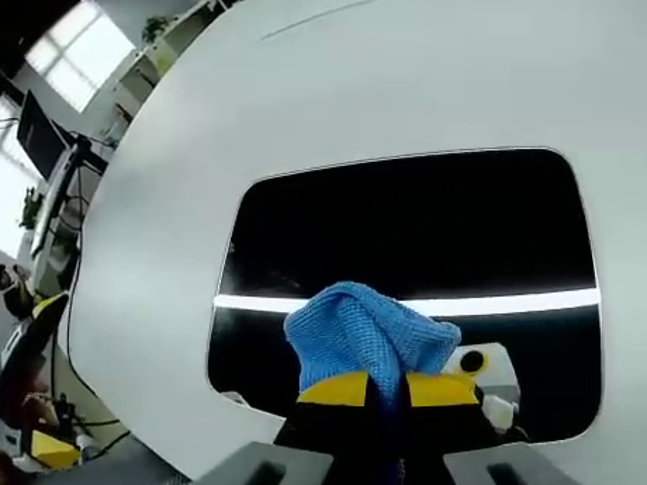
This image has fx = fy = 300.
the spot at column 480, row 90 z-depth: 17 cm
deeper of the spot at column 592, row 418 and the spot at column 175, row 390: the spot at column 175, row 390
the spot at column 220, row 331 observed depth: 19 cm
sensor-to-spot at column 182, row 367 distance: 20 cm
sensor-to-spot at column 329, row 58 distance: 27 cm
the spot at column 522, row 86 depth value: 16 cm
